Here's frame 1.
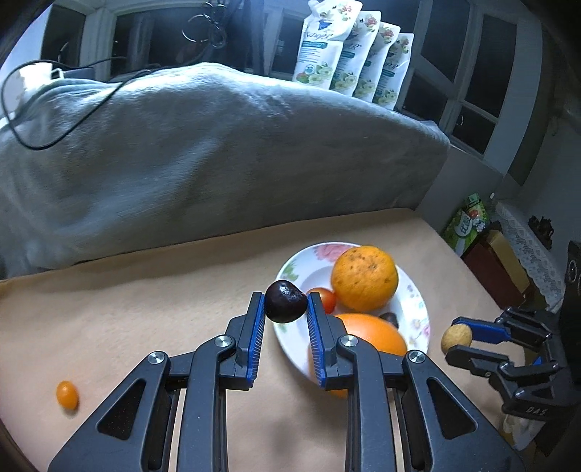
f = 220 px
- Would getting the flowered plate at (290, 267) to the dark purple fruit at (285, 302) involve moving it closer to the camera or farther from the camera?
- closer
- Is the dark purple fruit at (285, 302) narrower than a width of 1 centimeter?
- no
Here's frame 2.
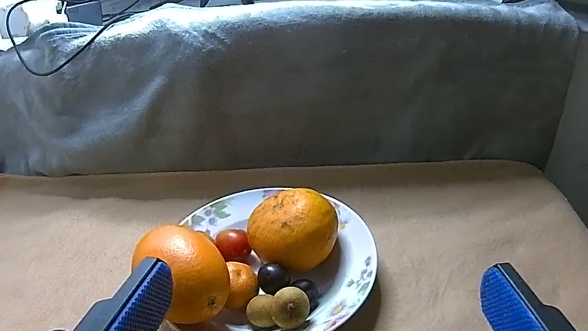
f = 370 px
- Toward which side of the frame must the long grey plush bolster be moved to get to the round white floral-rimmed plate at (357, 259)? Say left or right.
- right
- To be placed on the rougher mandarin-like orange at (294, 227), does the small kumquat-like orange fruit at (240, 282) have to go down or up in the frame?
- up
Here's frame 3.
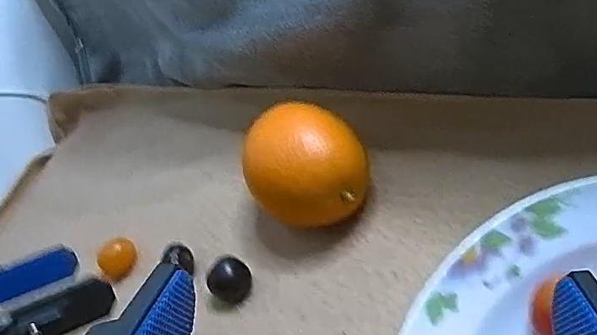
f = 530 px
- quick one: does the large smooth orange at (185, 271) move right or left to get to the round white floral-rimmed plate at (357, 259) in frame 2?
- right
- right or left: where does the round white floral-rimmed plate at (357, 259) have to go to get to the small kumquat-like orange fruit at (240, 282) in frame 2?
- left
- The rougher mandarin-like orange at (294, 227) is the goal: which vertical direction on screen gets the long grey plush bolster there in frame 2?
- down
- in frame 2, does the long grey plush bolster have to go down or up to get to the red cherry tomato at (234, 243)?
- down
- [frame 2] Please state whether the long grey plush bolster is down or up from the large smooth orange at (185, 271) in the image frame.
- up
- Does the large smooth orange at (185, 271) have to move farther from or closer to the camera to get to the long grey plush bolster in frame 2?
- farther
